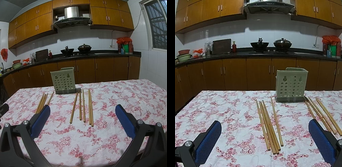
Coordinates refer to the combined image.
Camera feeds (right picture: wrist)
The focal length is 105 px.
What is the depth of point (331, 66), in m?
1.547
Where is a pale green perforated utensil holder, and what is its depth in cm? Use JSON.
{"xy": [290, 84], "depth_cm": 43.7}
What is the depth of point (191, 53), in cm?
191.9
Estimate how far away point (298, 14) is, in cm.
139.3
